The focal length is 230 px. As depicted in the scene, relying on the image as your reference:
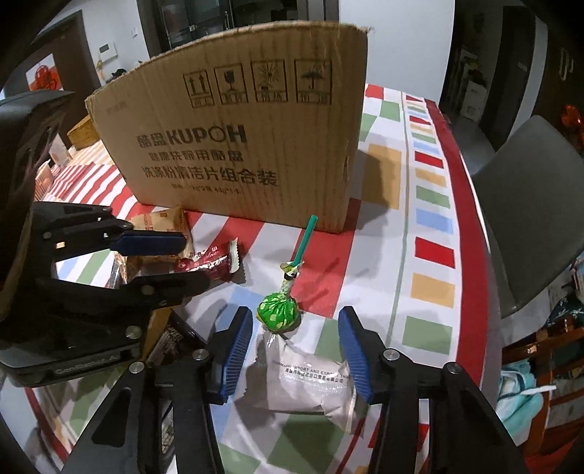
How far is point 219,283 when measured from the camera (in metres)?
0.17

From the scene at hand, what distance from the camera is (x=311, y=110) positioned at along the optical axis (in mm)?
94

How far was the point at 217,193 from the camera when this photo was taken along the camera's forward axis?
0.17 m

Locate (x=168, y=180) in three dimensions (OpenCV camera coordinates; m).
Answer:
(-0.112, -0.063, 0.170)

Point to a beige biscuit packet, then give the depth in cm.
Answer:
(164,222), 17.0 cm

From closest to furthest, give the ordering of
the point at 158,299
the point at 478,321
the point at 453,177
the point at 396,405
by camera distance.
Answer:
the point at 396,405
the point at 158,299
the point at 478,321
the point at 453,177

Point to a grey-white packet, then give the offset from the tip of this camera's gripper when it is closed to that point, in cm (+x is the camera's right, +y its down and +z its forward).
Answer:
(306, 382), offset (0.5, 3.0, -2.9)

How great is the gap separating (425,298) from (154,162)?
0.24 meters

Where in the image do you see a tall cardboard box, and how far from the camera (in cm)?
[237,127], 11.2 cm

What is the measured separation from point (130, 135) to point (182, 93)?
74 mm

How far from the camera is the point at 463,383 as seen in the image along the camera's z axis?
0.170 ft

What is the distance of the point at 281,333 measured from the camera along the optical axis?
139mm

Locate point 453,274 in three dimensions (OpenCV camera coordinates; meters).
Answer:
(0.133, 0.019, 0.154)

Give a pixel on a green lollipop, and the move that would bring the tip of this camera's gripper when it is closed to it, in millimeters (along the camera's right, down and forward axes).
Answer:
(279, 315), offset (-11, 1, -1)

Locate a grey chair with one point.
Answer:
(529,218)

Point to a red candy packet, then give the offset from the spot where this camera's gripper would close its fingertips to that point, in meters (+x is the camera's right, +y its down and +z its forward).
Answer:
(211, 263), offset (-0.061, -0.028, 0.026)

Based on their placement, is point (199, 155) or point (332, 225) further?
point (332, 225)

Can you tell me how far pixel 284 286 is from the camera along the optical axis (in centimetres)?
12.9

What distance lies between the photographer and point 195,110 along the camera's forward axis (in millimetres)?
105

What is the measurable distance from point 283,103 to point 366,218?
126mm

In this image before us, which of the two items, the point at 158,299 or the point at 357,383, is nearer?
the point at 357,383

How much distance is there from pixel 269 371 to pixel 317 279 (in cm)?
7.4

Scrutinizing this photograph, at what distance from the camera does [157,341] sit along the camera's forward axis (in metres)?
0.13
